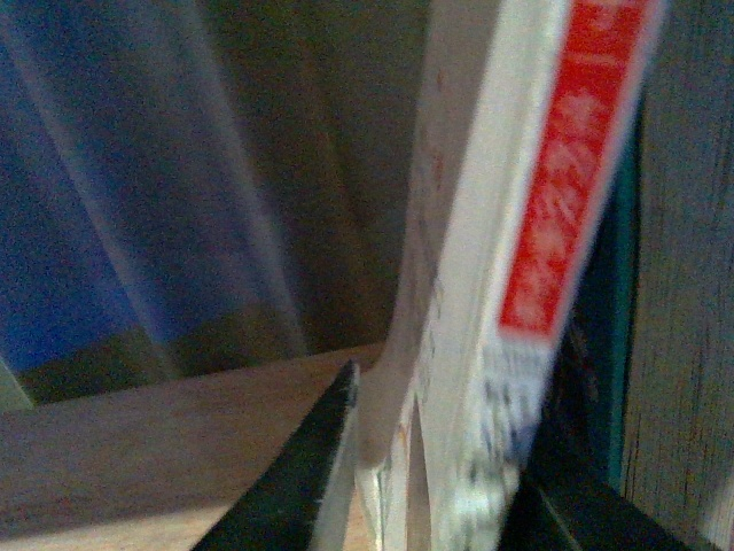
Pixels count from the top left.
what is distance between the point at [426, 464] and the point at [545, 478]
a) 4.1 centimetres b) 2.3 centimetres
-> b)
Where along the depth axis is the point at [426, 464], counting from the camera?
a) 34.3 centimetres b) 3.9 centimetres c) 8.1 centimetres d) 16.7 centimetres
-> c)
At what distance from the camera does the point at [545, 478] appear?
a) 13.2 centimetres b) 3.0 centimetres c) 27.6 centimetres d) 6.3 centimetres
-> d)
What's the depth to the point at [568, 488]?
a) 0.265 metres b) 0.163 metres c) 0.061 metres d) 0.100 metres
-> c)
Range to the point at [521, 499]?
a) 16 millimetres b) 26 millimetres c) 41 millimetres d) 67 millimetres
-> d)
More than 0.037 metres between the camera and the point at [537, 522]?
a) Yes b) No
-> a)
